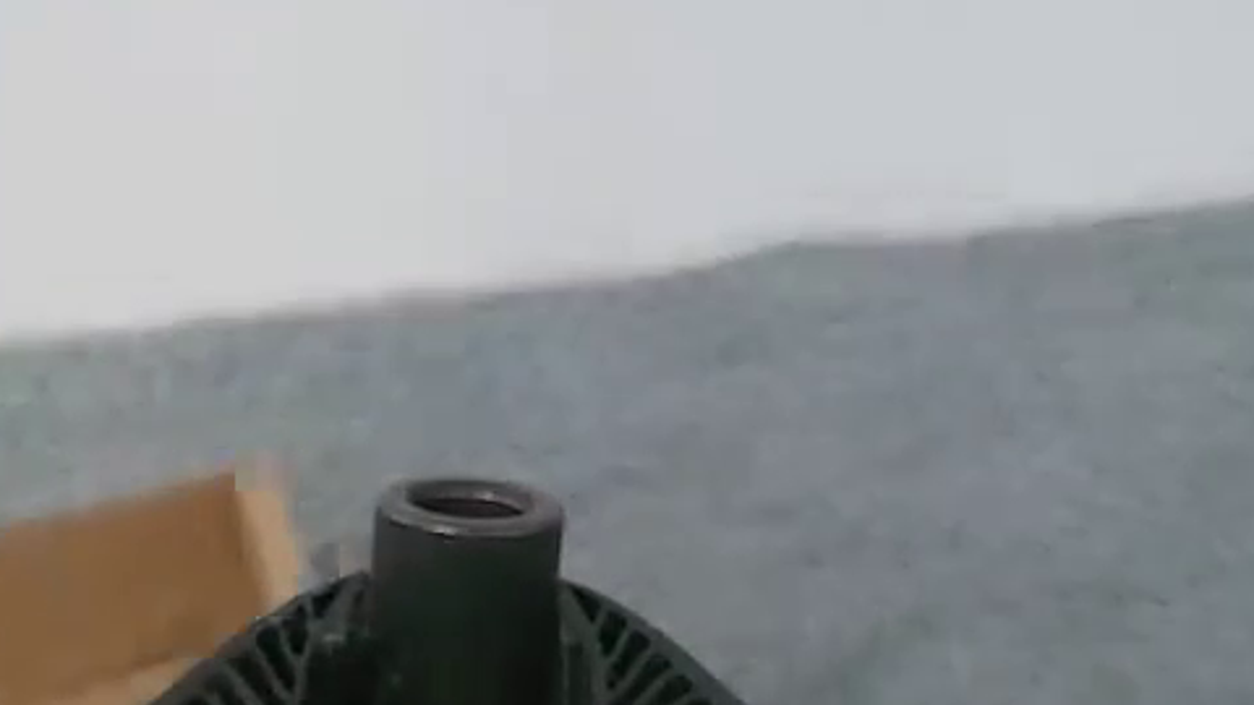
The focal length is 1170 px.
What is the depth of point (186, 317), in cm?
34.2
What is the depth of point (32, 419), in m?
0.31
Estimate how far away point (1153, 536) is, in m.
0.23
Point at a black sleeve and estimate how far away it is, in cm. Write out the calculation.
Position in the image: (458, 664)
Edges: (365, 676), (561, 678)
Size in the image = sqrt((561 - 365)**2 + (678 - 676)**2) = 196 px
Actual size ~ 1.9 cm
Distance from the camera = focal length * actual size / size in the image = 1170 * 1.9 / 196 = 11.3 cm
